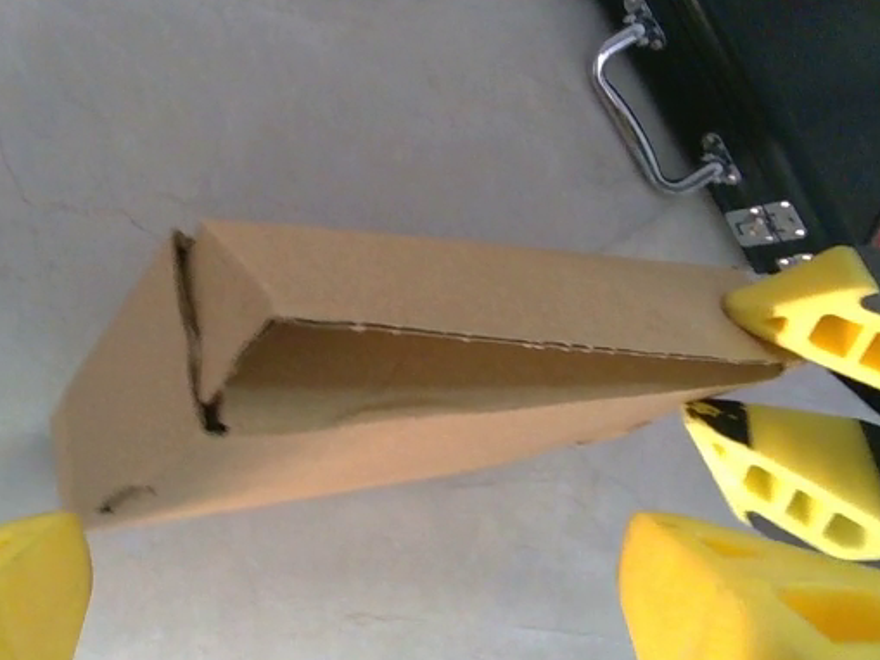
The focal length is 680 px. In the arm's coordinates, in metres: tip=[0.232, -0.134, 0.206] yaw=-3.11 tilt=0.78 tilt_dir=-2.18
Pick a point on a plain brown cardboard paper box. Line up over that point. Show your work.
Plain brown cardboard paper box: at (350, 360)
Going straight down, the gripper lands at: (190, 487)
Gap right in the image: about 0.017 m
Gap up in the image: about 0.028 m
Image right, in the arm's axes = (cos(yaw), sin(yaw)) = (cos(-3.11), sin(-3.11)) = (-1.000, -0.032)
Image up, in the arm's axes = (-sin(yaw), cos(yaw)) = (0.032, -1.000)
Move = gap right * image right + gap up * image up = 0.017 * (-1.000, -0.032) + 0.028 * (0.032, -1.000) = (-0.016, -0.029) m
Goal = tip + move = (0.232, -0.134) + (-0.016, -0.029) = (0.216, -0.163) m
Length of the move = sqrt((-0.016)^2 + (-0.029)^2) = 0.033 m
Lined up to begin with (within 0.02 m)? 0.033 >= 0.02, so no
